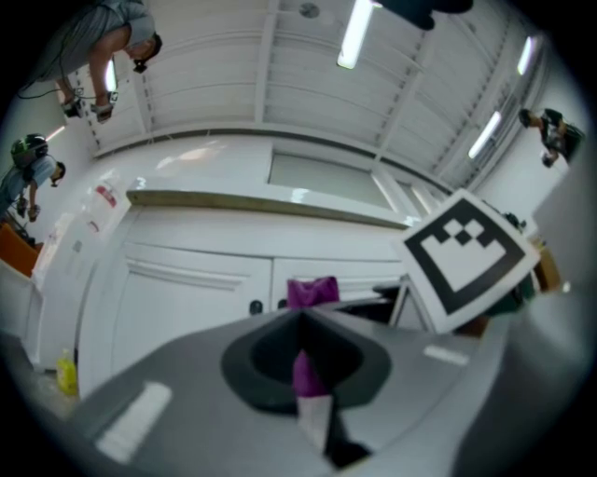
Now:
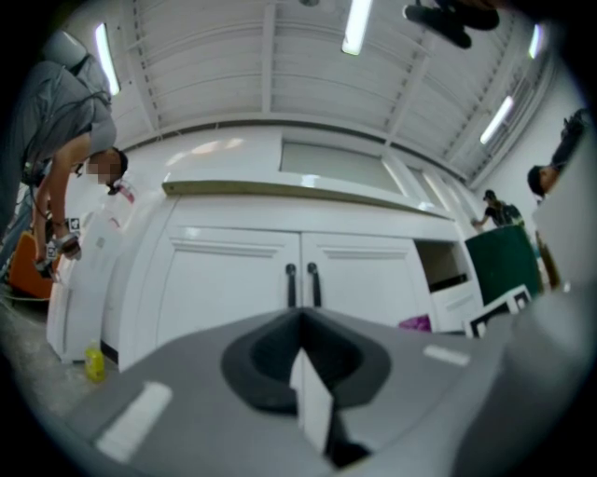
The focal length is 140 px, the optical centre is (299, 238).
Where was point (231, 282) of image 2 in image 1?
[185, 318]
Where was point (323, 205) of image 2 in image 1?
[303, 224]
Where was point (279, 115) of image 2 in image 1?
[271, 126]
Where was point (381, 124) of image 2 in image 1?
[372, 139]
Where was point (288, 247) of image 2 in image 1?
[256, 277]
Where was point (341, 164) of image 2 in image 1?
[331, 177]
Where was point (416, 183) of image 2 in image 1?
[405, 197]
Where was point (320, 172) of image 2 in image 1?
[309, 186]
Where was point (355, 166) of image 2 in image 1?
[345, 180]
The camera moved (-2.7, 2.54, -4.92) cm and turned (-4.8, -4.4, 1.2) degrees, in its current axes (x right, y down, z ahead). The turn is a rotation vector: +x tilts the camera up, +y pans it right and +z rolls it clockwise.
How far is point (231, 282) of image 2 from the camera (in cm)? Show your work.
Match in image 1: (185, 318)
Lens distortion: too large to triangulate
Depth ≈ 20.9 cm
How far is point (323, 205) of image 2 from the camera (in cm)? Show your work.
Match in image 1: (303, 224)
Lens distortion: small
Corrected for the turn = (303, 224) rotated by (4.8, 4.4, -1.2) degrees = (314, 212)
Parallax in x = 314 − 323 = -9 px, too small to triangulate
Depth ≈ 31.1 cm
